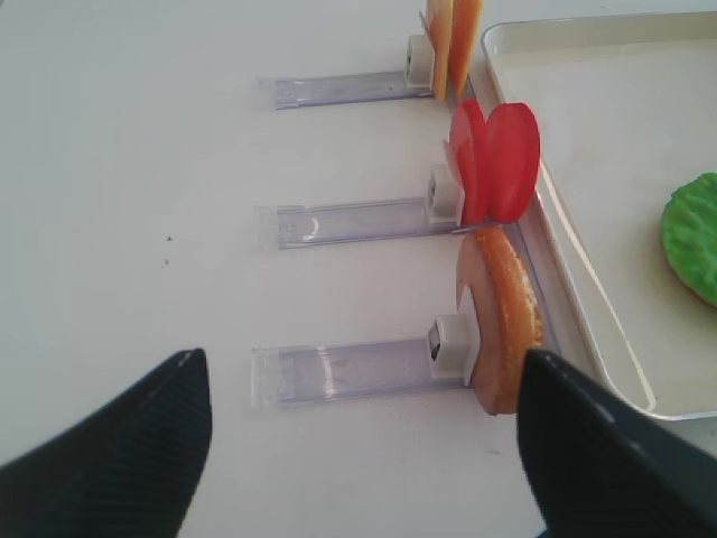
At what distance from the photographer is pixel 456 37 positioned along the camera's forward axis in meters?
0.43

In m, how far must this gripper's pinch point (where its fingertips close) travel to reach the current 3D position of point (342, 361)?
0.22

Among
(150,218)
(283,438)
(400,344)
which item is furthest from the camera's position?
(150,218)

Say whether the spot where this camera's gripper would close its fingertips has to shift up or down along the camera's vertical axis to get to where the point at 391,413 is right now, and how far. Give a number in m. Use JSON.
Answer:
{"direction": "down", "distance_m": 0.069}

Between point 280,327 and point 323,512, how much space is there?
11.1 centimetres

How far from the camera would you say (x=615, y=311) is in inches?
13.87

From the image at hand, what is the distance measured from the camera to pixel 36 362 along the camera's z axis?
339 millimetres

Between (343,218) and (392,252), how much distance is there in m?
0.05

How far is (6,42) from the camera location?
1.763 ft

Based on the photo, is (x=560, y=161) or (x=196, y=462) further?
(x=560, y=161)

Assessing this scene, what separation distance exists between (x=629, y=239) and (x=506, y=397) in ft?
0.62

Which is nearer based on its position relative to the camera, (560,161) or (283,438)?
(283,438)

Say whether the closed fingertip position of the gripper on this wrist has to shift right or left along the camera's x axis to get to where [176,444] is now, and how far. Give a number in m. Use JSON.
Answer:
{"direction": "left", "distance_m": 0.034}

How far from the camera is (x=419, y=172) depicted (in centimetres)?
42.5

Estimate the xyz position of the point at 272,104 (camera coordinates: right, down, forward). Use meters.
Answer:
(-0.075, -0.121, 0.476)

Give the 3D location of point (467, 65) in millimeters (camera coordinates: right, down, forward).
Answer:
(87, -144, 443)

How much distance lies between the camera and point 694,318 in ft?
1.14

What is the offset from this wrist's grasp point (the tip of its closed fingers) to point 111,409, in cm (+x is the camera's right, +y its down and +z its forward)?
(-4.1, -0.1, -3.1)

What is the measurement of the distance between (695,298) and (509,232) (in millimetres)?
122

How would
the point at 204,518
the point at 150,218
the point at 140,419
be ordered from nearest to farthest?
the point at 140,419, the point at 204,518, the point at 150,218

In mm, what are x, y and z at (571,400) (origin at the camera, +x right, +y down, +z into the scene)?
(36, 26, 93)

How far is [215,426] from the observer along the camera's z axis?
31.4cm

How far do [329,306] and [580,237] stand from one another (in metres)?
0.18

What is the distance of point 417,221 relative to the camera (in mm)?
398

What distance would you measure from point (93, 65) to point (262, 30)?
160mm

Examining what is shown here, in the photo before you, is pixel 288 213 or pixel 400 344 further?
pixel 288 213

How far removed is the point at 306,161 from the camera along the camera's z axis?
43.5 cm
